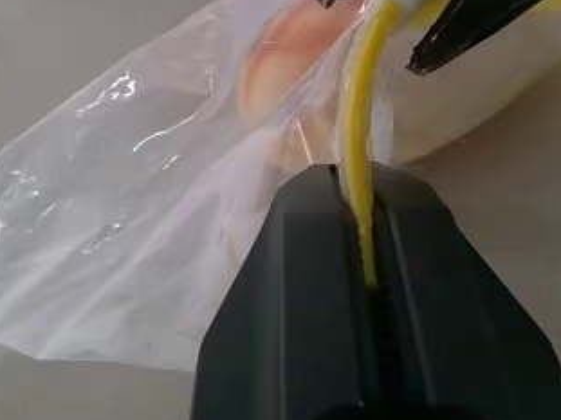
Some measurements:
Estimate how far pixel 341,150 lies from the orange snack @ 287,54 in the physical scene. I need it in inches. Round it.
Roughly 4 in.
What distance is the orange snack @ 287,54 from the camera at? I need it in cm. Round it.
Roughly 18 cm.
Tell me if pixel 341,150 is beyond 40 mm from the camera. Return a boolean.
True
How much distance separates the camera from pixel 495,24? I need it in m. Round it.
Depth: 0.12 m.
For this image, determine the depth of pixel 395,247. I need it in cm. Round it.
I'd say 7 cm.
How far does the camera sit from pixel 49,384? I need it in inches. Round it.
Around 8 in.
